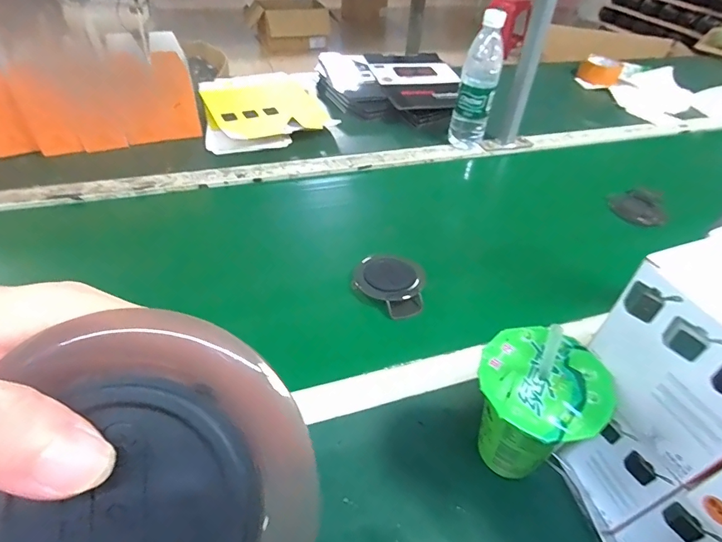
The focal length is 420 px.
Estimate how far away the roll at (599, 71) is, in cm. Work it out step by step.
Endpoints: (579, 65), (618, 78)
Physical span ≈ 11.2 cm
Span in the image = √((618 − 579)² + (78 − 65)²) = 41 px
Depth = focal length × physical span / span in the image = 420 × 11.2 / 41 = 114.7 cm
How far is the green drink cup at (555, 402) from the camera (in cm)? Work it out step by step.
Endpoints: (522, 327), (522, 478)
Physical span ≈ 11.7 cm
Span in the image = 478 − 327 = 151 px
Depth = focal length × physical span / span in the image = 420 × 11.7 / 151 = 32.5 cm
